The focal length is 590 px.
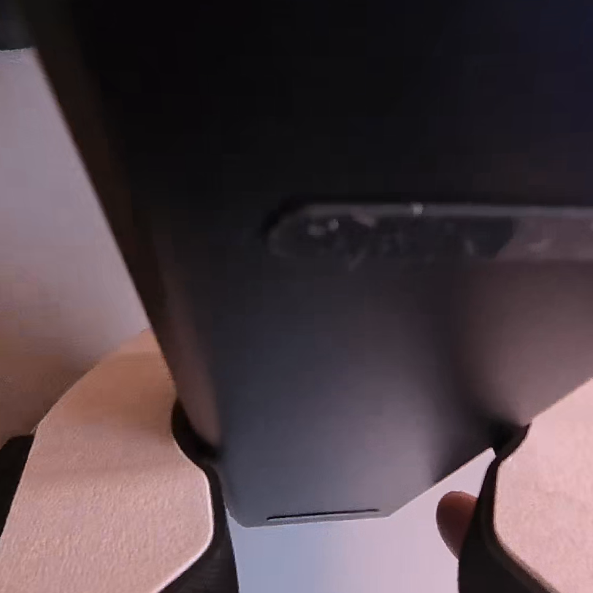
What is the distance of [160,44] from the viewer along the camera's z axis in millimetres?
34

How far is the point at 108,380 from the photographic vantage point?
10.4 centimetres

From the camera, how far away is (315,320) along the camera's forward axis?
0.057 m

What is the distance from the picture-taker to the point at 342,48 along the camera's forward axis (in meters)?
0.033

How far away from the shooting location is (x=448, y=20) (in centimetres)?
3.2

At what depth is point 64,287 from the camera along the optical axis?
0.219m

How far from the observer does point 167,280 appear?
0.168 feet

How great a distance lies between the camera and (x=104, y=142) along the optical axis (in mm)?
40
